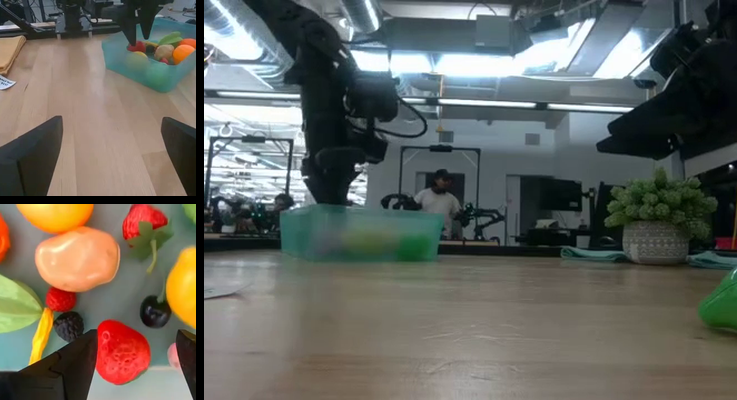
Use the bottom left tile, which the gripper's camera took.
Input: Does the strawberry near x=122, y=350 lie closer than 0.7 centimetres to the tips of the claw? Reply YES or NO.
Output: NO
